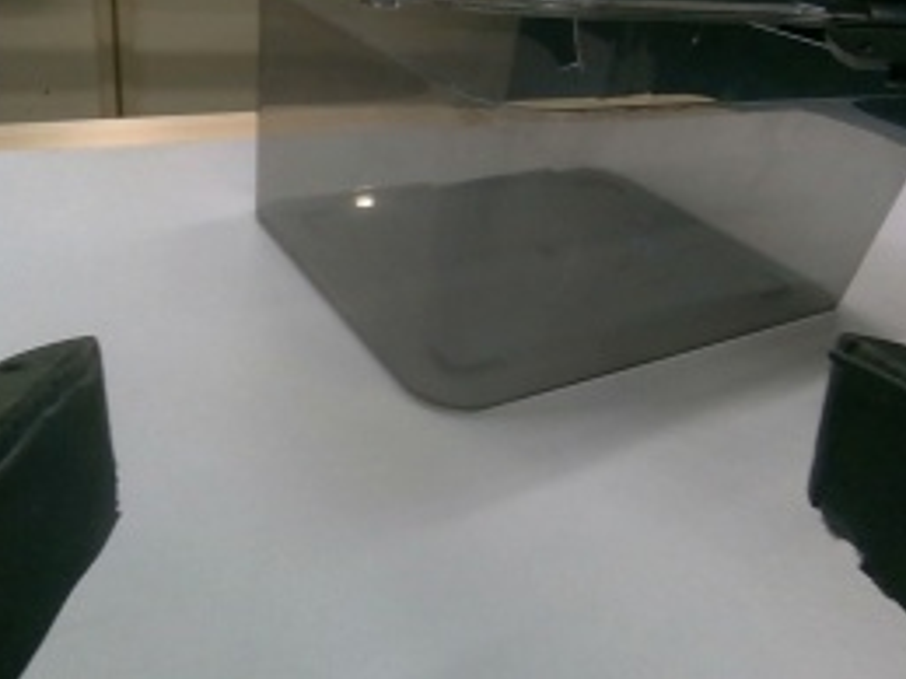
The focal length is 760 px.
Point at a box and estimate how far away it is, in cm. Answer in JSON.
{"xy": [585, 166], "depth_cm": 20.4}
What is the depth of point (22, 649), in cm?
7.1
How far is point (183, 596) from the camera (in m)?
0.172
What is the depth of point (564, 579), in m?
0.190
